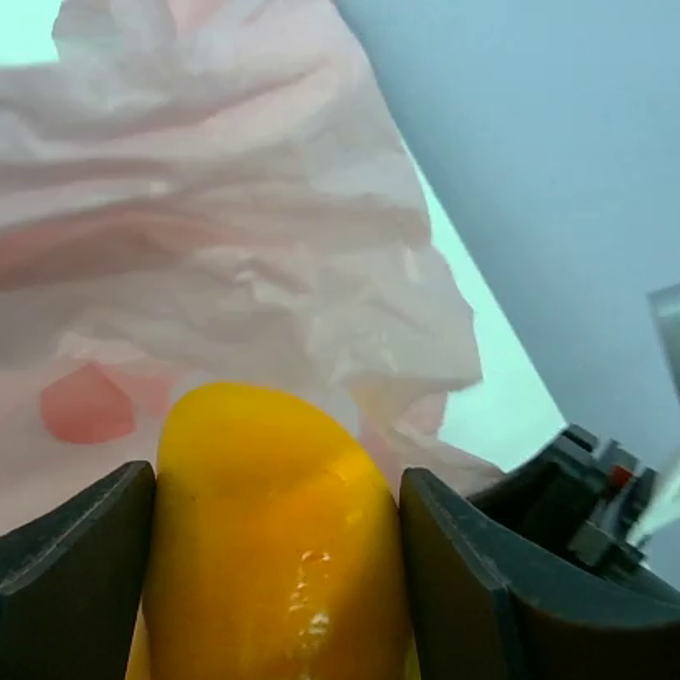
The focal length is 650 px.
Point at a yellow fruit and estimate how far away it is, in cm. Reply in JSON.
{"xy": [278, 611], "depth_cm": 11.7}
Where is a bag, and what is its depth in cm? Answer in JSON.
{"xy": [111, 248], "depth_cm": 35.5}
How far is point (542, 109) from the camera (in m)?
0.473
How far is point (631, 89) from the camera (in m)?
0.432
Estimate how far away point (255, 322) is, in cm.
38.0
